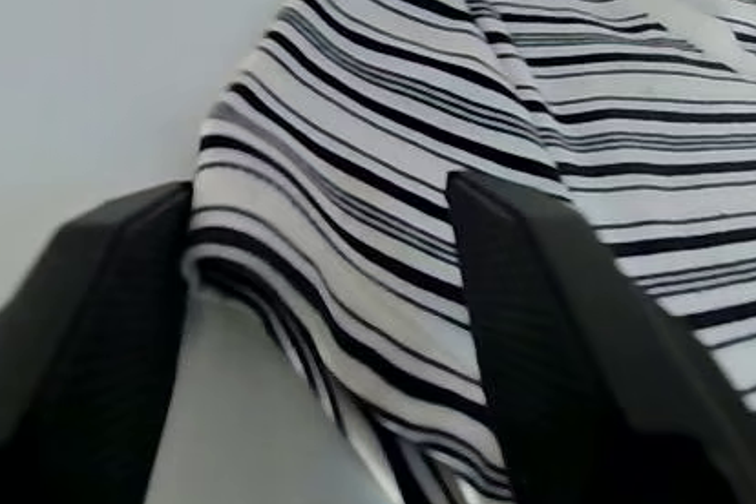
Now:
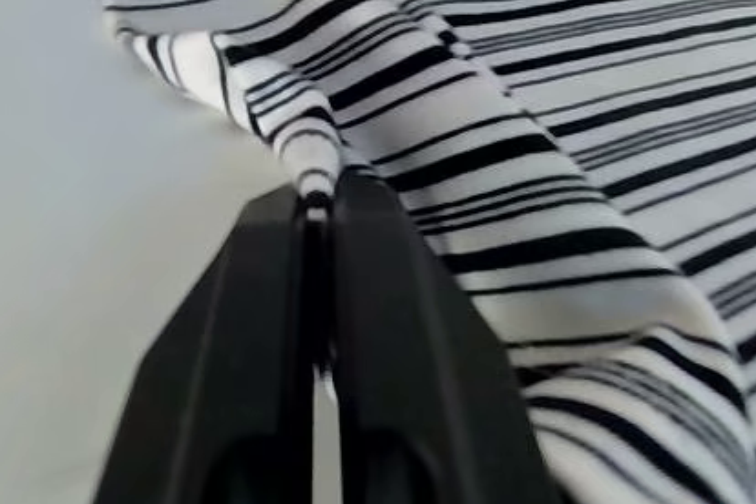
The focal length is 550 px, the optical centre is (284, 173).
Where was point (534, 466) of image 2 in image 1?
on the gripper
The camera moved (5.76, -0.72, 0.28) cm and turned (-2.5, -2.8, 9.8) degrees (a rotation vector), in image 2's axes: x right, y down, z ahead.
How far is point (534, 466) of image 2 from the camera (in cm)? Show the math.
Match in image 1: it moves with the camera, so can't triangulate
Depth ≈ 5.0 cm
